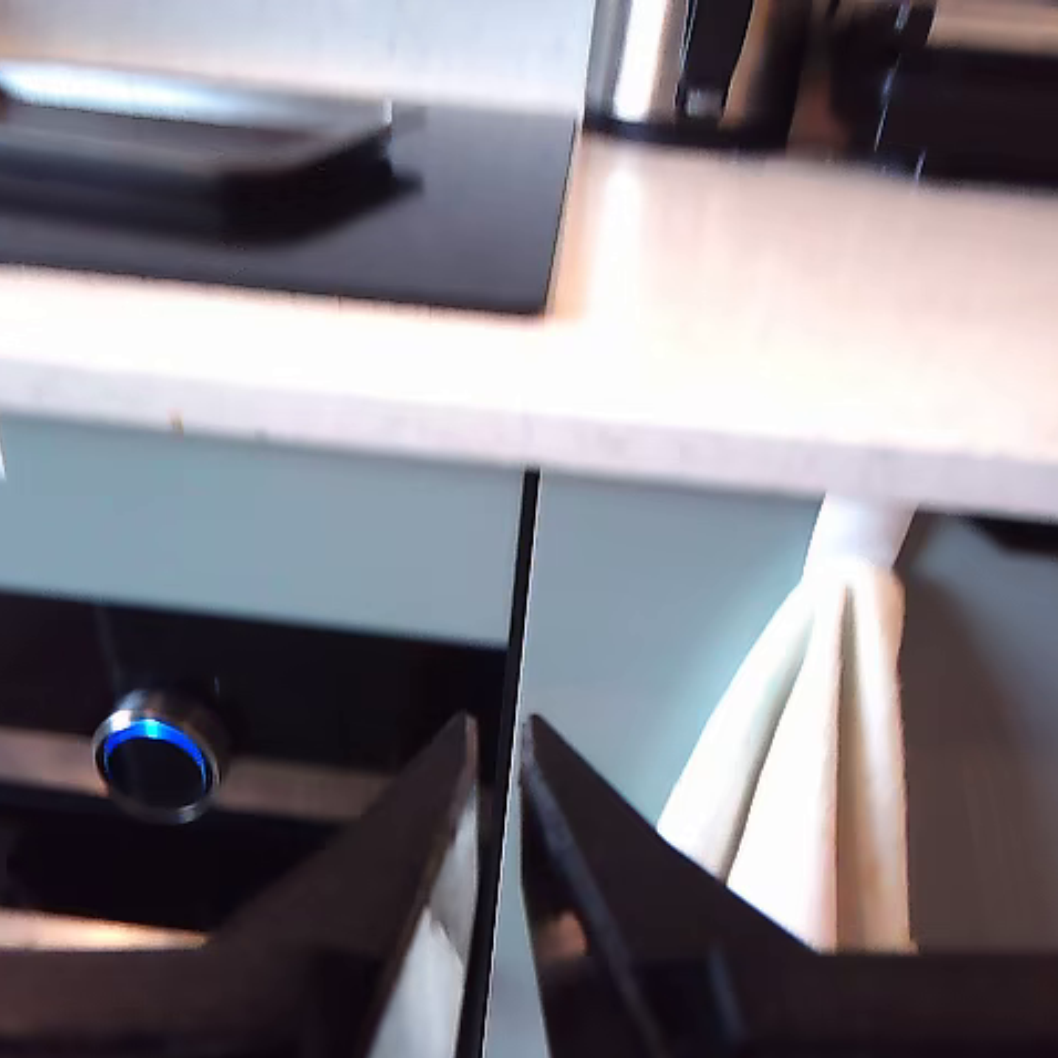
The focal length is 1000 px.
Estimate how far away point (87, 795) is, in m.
0.439
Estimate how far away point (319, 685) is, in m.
0.392
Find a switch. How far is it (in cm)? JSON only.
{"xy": [160, 755], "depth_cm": 40.2}
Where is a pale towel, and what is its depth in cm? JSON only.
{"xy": [800, 755], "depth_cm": 32.8}
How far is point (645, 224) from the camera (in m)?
0.515
